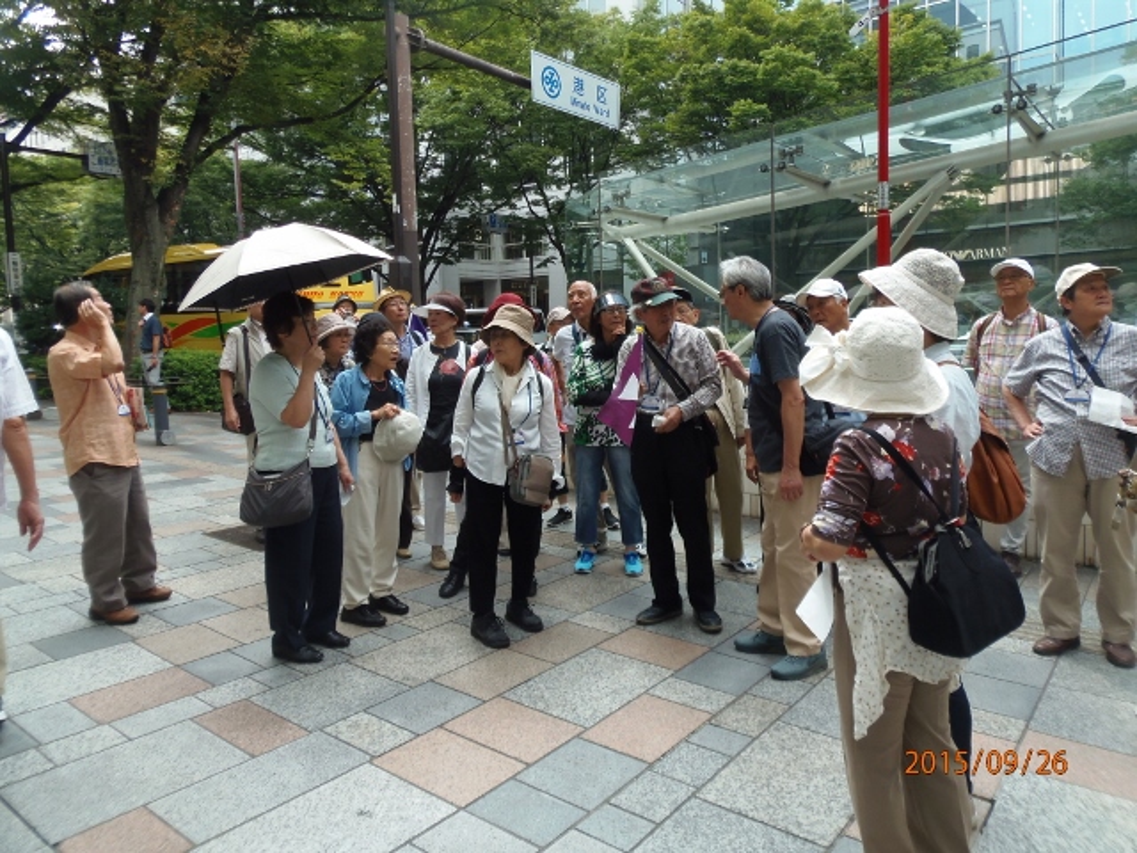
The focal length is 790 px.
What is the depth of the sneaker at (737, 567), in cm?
462.0
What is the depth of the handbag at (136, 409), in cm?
420.0
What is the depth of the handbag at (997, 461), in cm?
240.0
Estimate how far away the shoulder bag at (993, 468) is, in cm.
240.0
